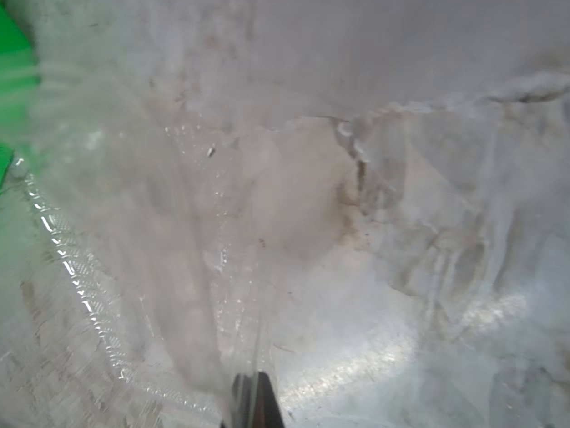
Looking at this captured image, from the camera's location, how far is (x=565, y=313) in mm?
156

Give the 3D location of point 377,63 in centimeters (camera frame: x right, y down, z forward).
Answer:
(4.5, -7.0, 15.9)

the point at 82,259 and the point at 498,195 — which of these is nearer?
the point at 498,195

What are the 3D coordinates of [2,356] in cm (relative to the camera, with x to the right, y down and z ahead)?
(-36.4, 17.1, 35.4)

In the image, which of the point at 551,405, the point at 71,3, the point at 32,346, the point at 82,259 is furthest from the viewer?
the point at 32,346

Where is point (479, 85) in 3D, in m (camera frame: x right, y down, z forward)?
(0.086, -0.054, 0.149)

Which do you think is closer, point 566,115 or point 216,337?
point 566,115

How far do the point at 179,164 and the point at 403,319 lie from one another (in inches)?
6.65

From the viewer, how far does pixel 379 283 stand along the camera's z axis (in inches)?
7.11

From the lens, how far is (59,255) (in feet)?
0.905

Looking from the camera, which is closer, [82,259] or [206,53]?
[206,53]

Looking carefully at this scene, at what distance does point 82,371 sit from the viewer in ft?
0.978

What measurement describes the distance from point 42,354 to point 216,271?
0.274 m

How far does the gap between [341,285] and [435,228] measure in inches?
2.29

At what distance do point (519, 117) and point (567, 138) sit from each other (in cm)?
1.9

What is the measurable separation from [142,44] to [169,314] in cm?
18.9

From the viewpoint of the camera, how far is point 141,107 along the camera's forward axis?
0.691 feet

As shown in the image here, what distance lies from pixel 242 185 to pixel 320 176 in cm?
5.1

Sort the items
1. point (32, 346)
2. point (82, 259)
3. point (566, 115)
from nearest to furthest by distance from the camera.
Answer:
point (566, 115), point (82, 259), point (32, 346)

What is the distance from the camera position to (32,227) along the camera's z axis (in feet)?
0.924

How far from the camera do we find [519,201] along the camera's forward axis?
0.501 ft

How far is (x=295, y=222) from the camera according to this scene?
19.0 centimetres

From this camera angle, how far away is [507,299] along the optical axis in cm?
16.2
